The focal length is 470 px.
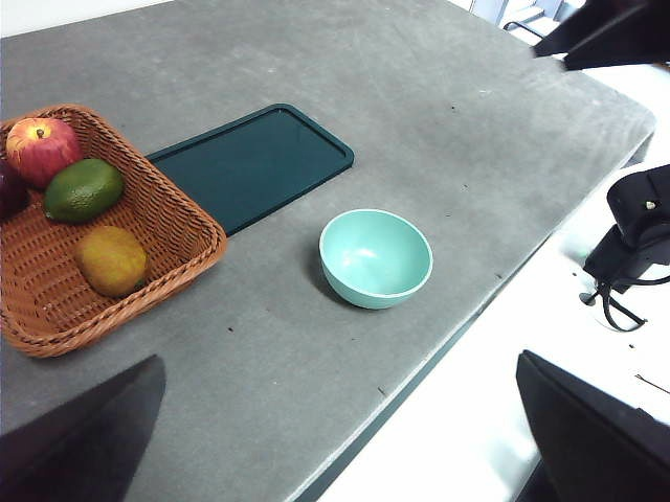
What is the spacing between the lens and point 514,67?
0.936 metres

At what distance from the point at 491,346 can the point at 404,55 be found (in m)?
0.612

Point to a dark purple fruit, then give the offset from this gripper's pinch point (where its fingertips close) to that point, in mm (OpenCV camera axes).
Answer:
(12, 188), offset (-332, -93, 354)

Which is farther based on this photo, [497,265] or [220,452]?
[497,265]

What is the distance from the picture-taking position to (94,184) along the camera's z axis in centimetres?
48.4

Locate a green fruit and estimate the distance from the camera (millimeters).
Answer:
(85, 188), 479 millimeters

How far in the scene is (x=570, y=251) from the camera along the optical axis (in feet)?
2.029

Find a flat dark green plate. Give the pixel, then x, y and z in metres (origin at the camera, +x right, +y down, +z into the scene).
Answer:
(252,166), at (-0.118, -0.112, 0.623)

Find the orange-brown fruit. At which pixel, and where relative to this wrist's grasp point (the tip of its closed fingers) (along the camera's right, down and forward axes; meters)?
[111, 260], offset (-0.209, -0.021, 0.307)

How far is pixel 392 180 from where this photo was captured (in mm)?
658

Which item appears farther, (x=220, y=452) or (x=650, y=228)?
(x=650, y=228)

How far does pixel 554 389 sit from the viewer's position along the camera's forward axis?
0.332ft

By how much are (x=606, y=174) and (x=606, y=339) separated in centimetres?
33.5

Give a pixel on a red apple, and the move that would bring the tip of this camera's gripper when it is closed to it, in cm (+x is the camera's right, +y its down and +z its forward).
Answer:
(42, 150), offset (-30.4, -13.2, 35.8)

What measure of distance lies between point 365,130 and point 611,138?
43.9cm

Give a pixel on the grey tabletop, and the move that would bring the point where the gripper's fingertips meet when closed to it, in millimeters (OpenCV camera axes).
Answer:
[440,126], offset (155, -232, 642)

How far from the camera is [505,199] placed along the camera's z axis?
2.203 feet

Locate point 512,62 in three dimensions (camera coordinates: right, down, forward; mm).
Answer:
(337, -378, 952)

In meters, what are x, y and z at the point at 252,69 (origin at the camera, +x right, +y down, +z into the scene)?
(-0.147, -0.299, 0.780)

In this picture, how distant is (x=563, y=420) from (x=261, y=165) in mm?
570

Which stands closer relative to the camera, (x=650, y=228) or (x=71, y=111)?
(x=650, y=228)

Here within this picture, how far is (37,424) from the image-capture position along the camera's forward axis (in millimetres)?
88

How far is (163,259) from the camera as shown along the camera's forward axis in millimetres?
494
